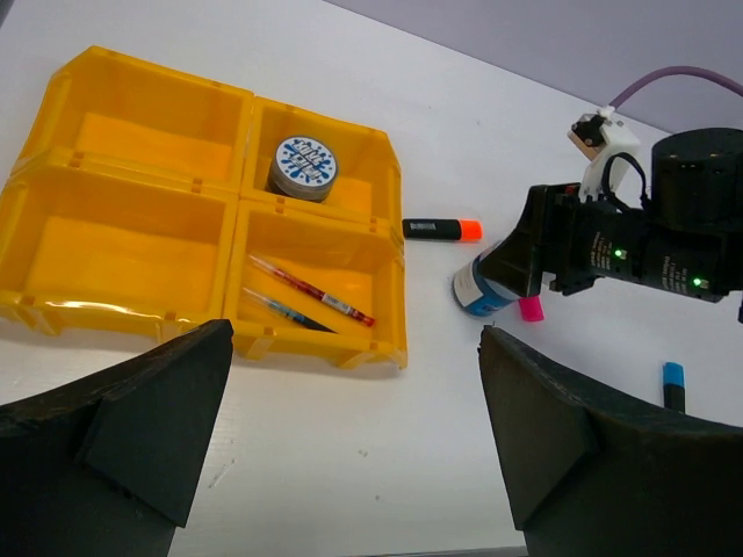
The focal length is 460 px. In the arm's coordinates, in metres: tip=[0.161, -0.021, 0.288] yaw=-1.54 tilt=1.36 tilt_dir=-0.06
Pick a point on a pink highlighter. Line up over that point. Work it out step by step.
Pink highlighter: at (529, 306)
Going straight down, the gripper lands at: (233, 437)
Error right in the picture ≈ 0.325 m
Error up in the picture ≈ 0.168 m
Picture right, in the arm's axes = (cos(yaw), sin(yaw)) = (cos(-1.54), sin(-1.54)) = (0.031, -1.000)
Picture up, in the arm's axes = (-sin(yaw), cos(yaw)) = (1.000, 0.031)
Move = error right · picture right + error up · picture up = 0.325 · (0.031, -1.000) + 0.168 · (1.000, 0.031) = (0.178, -0.320) m
New position = tip + move = (0.161, -0.021) + (0.178, -0.320) = (0.339, -0.341) m
Length of the move = √(0.178² + (-0.320)²) = 0.366 m
Lined up already (within 0.02 m)? 0.366 ≥ 0.02, so no
